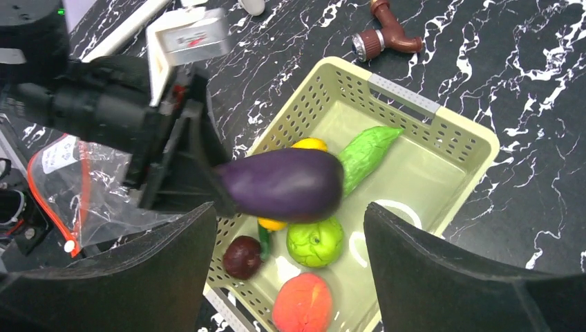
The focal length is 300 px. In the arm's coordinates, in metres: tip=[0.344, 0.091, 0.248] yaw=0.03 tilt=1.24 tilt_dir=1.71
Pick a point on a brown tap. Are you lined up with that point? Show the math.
Brown tap: pixel (387, 41)
Spot straight below the gripper: (345, 244)
Offset right in the image ≈ 0.074 m
Offset up in the image ≈ 0.263 m
Image right, in the arm's axes = (cos(yaw), sin(yaw)) = (cos(0.03), sin(0.03)) = (1.000, 0.030)
Image up, in the arm's axes = (-sin(yaw), cos(yaw)) = (-0.030, 1.000)
Move = offset right × image right + offset up × image up = 0.074 × (1.000, 0.030) + 0.263 × (-0.030, 1.000) = (0.066, 0.265) m
New position = tip + move = (0.344, 0.091) + (0.066, 0.265) = (0.410, 0.356) m
Distance to move = √(0.066² + 0.265²) = 0.273 m
Lined up (within 0.02 m)? 0.273 ≥ 0.02, so no
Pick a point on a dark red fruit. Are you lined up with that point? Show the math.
Dark red fruit: pixel (242, 256)
Spot straight below the gripper: (345, 244)
Offset right in the image ≈ -0.121 m
Offset up in the image ≈ -0.008 m
Image right, in the arm's axes = (cos(yaw), sin(yaw)) = (cos(0.03), sin(0.03)) = (1.000, 0.030)
Image up, in the arm's axes = (-sin(yaw), cos(yaw)) = (-0.030, 1.000)
Move = offset right × image right + offset up × image up = -0.121 × (1.000, 0.030) + (-0.008) × (-0.030, 1.000) = (-0.121, -0.012) m
New position = tip + move = (0.344, 0.091) + (-0.121, -0.012) = (0.223, 0.079) m
Distance to move = √((-0.121)² + (-0.012)²) = 0.122 m
Lined up (within 0.02 m)? 0.122 ≥ 0.02, so no
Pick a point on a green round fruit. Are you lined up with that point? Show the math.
Green round fruit: pixel (314, 243)
Spot straight below the gripper: (345, 244)
Offset right in the image ≈ -0.028 m
Offset up in the image ≈ 0.001 m
Image right, in the arm's axes = (cos(yaw), sin(yaw)) = (cos(0.03), sin(0.03)) = (1.000, 0.030)
Image up, in the arm's axes = (-sin(yaw), cos(yaw)) = (-0.030, 1.000)
Move = offset right × image right + offset up × image up = -0.028 × (1.000, 0.030) + 0.001 × (-0.030, 1.000) = (-0.028, 0.000) m
New position = tip + move = (0.344, 0.091) + (-0.028, 0.000) = (0.316, 0.091) m
Distance to move = √((-0.028)² + 0.000²) = 0.028 m
Lined up (within 0.02 m)? 0.028 ≥ 0.02, so no
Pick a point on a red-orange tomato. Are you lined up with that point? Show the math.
Red-orange tomato: pixel (302, 304)
Spot straight below the gripper: (345, 244)
Offset right in the image ≈ -0.044 m
Offset up in the image ≈ -0.058 m
Image right, in the arm's axes = (cos(yaw), sin(yaw)) = (cos(0.03), sin(0.03)) = (1.000, 0.030)
Image up, in the arm's axes = (-sin(yaw), cos(yaw)) = (-0.030, 1.000)
Move = offset right × image right + offset up × image up = -0.044 × (1.000, 0.030) + (-0.058) × (-0.030, 1.000) = (-0.042, -0.059) m
New position = tip + move = (0.344, 0.091) + (-0.042, -0.059) = (0.302, 0.032) m
Distance to move = √((-0.042)² + (-0.059)²) = 0.072 m
Lined up (within 0.02 m)? 0.072 ≥ 0.02, so no
